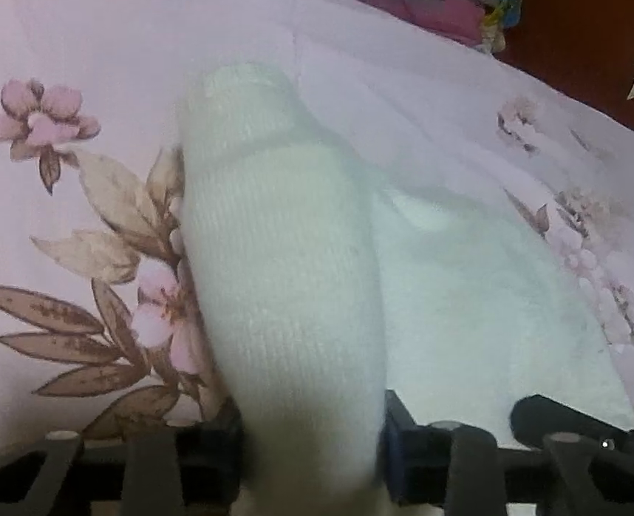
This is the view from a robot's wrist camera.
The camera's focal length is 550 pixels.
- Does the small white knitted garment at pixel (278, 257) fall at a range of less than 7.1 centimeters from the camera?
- no
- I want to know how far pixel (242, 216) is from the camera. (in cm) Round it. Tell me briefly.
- About 17 centimeters from the camera.
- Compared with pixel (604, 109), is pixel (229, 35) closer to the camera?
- yes
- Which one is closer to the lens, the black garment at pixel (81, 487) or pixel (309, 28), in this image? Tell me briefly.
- This photo doesn't show any black garment.
